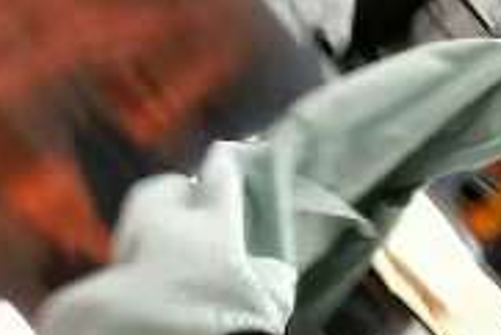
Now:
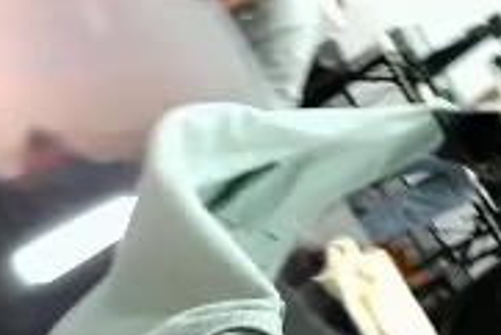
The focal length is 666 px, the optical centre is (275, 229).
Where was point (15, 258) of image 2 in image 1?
out of view
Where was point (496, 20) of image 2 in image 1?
out of view
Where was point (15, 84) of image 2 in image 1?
out of view
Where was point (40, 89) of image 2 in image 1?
out of view
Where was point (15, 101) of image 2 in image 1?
out of view
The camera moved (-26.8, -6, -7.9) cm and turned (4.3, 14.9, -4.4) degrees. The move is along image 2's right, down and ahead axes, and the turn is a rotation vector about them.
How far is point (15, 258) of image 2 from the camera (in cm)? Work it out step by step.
Match in image 1: out of view, so can't triangulate
Depth ≈ 53.4 cm
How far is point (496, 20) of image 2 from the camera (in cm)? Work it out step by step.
Match in image 1: out of view, so can't triangulate
Depth ≈ 248.0 cm
